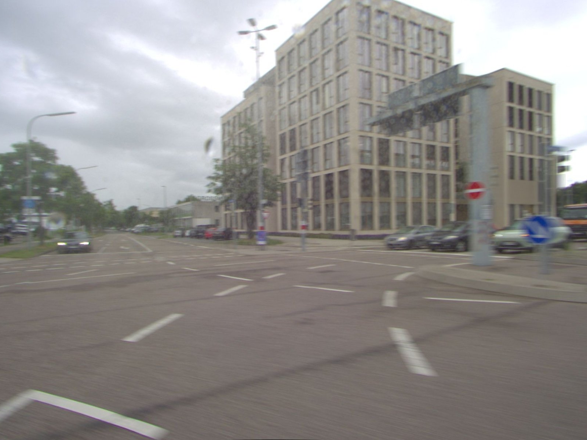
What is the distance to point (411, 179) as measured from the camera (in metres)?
45.2

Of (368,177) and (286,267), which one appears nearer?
(286,267)

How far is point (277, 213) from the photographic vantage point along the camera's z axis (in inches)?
2126

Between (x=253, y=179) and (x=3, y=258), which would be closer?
(x=3, y=258)

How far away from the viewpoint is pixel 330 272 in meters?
11.2

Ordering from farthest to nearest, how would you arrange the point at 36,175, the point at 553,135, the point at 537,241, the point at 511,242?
the point at 553,135 > the point at 36,175 > the point at 511,242 > the point at 537,241

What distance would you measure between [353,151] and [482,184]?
28.6 metres

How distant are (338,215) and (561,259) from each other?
29.4 metres

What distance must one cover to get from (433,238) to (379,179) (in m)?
23.7

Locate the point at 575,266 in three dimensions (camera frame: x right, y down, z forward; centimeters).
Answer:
(923, 146, 1231)

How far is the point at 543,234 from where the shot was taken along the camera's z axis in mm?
7552

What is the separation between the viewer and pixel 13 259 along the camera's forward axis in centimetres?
1870

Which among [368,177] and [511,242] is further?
[368,177]

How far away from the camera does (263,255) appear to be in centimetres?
1907

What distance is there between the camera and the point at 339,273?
1081cm

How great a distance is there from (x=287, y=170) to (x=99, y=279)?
42.8 metres

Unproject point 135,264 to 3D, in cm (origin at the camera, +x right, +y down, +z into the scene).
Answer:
(-660, 177, 1467)

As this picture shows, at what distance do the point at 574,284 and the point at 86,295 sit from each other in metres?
11.2

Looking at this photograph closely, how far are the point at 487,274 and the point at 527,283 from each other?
4.29ft

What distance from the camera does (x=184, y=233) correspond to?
187ft

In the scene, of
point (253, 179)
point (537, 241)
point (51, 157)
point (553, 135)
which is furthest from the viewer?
point (553, 135)

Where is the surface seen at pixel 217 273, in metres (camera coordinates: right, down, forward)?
(-2.37, 1.59, 10.97)

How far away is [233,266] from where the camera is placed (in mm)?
13092
